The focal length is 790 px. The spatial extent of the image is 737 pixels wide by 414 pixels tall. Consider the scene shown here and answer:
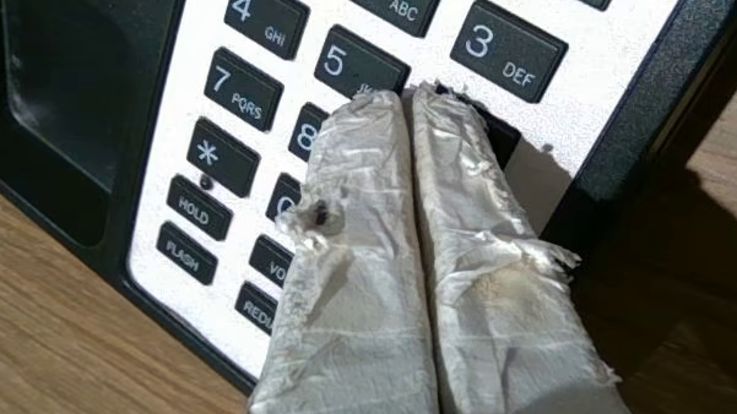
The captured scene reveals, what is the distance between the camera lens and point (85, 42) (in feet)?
0.555

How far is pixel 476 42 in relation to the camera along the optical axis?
0.384 ft

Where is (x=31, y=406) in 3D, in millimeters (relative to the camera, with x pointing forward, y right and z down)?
(258, -112, 66)

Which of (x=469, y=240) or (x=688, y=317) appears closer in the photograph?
(x=469, y=240)

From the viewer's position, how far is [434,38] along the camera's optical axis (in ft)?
0.397

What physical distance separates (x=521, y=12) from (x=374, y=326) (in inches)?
2.17

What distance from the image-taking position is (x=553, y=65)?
0.113m

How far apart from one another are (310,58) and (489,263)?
0.194ft

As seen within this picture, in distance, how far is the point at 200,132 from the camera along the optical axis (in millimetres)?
151

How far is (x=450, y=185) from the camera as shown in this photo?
0.334ft

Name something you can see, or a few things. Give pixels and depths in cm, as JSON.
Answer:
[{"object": "keypad", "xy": [339, 39], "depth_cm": 12.8}]

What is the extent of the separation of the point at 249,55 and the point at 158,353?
0.118 meters

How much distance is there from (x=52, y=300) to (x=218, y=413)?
0.215 ft

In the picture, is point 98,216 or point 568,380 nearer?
point 568,380

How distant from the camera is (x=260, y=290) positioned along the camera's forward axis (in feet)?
0.521

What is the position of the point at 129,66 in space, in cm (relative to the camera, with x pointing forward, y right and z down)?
(16.0, -5.0, -2.9)

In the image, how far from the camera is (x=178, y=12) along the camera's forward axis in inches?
5.62

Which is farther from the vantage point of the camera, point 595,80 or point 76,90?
point 76,90
